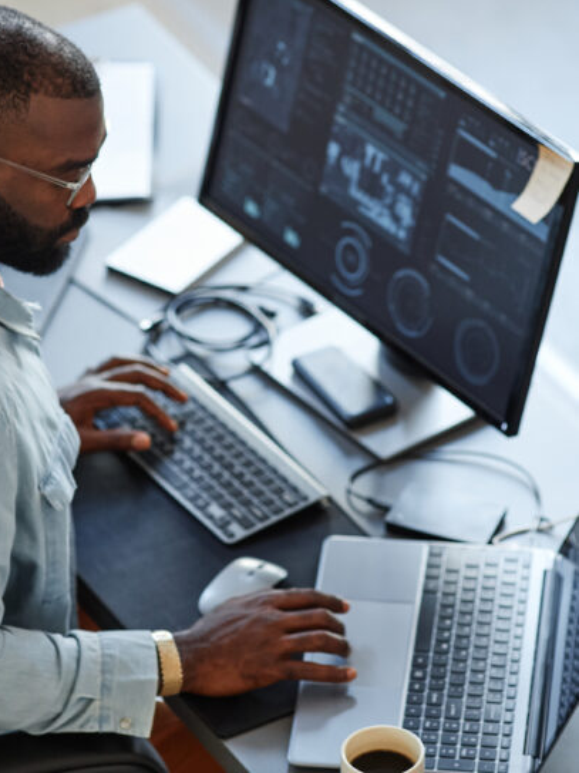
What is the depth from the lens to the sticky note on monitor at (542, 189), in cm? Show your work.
Edges: (558, 153), (527, 221)
Actual size across the view ≈ 7.6 cm
Size in pixels = √((558 - 527)² + (221 - 153)²) = 75 px
Focal length ≈ 2240 px
Depth = focal length × actual size / size in pixels = 2240 × 7.6 / 75 = 227.0 cm
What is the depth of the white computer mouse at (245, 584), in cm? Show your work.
Edges: (198, 605), (286, 570)
Actual size across the view ≈ 9.8 cm
Size in pixels = √((286 - 198)² + (605 - 570)²) = 95 px
Depth = focal length × actual size / size in pixels = 2240 × 9.8 / 95 = 231.1 cm
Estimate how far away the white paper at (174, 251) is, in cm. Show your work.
Edges: (106, 263), (242, 239)
Actual size across the view ≈ 17.3 cm
Size in pixels = √((242 - 106)² + (263 - 239)²) = 138 px
Depth = focal length × actual size / size in pixels = 2240 × 17.3 / 138 = 280.8 cm
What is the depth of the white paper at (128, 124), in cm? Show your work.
Edges: (126, 61), (122, 202)
Actual size across the view ≈ 18.8 cm
Size in pixels = √((126 - 122)² + (202 - 61)²) = 141 px
Depth = focal length × actual size / size in pixels = 2240 × 18.8 / 141 = 298.7 cm
